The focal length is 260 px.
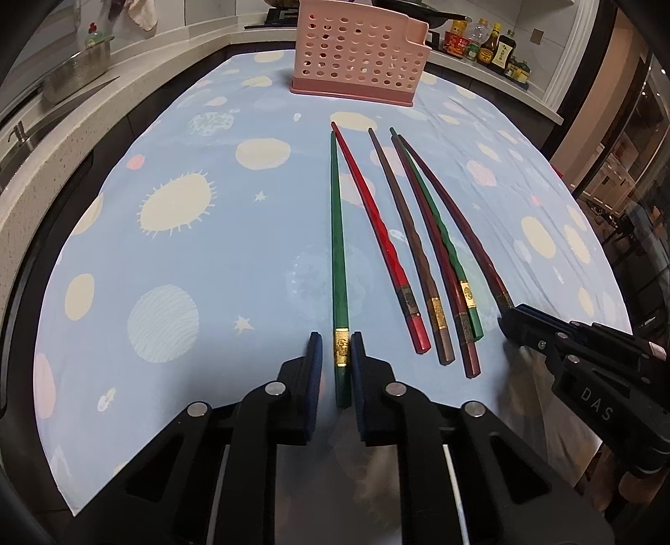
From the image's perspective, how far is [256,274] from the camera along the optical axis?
0.466 feet

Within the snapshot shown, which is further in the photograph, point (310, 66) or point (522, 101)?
point (522, 101)

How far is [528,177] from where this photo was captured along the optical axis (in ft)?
0.905

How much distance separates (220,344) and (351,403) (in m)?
0.072

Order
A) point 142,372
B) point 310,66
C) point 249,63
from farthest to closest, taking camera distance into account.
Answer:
1. point 249,63
2. point 310,66
3. point 142,372

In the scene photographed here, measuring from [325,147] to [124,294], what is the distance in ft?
0.661

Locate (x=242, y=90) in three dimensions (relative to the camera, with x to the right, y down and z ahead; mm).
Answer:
(-129, -251, 276)

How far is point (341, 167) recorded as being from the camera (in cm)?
20.4

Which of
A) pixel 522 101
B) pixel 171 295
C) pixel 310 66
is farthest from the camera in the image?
pixel 522 101

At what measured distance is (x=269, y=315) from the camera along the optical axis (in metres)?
0.131

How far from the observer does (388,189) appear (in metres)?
0.196

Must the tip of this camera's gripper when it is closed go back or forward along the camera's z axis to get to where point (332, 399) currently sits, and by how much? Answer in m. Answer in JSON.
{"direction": "back", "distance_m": 0.018}

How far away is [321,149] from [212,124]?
12.7 centimetres

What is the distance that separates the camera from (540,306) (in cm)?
16.0

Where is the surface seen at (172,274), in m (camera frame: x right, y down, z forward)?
(-0.099, 0.002, 0.133)

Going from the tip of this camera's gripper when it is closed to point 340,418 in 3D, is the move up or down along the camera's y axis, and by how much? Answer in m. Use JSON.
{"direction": "down", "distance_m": 0.034}

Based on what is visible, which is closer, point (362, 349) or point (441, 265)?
point (362, 349)

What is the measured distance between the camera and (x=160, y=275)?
0.132 metres

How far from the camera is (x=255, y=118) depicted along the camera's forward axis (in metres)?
0.233

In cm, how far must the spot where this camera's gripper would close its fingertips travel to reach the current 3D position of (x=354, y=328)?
1.2

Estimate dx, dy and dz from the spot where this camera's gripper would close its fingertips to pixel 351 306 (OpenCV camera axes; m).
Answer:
(0.009, -0.016, 0.009)

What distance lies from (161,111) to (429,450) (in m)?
0.519

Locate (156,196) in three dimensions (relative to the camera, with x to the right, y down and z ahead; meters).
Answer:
(-0.142, -0.060, 0.162)

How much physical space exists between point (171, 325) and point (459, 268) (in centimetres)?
18.2

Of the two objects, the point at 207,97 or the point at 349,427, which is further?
the point at 207,97

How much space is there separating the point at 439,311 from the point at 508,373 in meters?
0.066

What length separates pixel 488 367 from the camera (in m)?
0.129
